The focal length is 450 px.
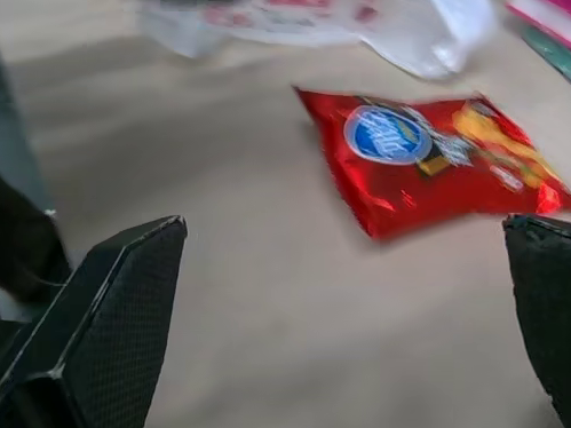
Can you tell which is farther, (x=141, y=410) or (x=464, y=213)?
(x=464, y=213)

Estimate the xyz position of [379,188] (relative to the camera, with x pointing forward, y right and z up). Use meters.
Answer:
(0.271, 0.057, 0.016)

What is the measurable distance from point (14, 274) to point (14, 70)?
67.3cm

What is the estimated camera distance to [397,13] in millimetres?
424

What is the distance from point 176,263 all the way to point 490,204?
247 mm

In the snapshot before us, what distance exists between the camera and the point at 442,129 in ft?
1.048

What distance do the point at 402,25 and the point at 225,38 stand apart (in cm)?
18.0

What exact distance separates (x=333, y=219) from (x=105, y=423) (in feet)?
0.805

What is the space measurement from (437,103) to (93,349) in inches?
13.37

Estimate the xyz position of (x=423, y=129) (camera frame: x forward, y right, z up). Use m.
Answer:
(0.310, 0.097, 0.059)

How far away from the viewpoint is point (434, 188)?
276mm

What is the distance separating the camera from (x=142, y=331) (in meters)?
0.077

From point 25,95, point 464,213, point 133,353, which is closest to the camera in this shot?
point 133,353

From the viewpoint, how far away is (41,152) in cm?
34.5

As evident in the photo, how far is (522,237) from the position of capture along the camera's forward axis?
0.299 feet

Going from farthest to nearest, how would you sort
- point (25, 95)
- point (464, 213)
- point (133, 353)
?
point (25, 95) > point (464, 213) > point (133, 353)

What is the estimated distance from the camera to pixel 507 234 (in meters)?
0.099

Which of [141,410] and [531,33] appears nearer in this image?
[141,410]

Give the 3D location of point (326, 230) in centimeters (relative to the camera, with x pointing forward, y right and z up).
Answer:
(29.5, 2.7, -1.1)

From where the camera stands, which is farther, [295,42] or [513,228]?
[295,42]

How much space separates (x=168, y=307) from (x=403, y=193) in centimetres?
20.5

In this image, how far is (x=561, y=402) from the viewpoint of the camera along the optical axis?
0.251 ft

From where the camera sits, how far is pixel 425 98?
1.354 ft
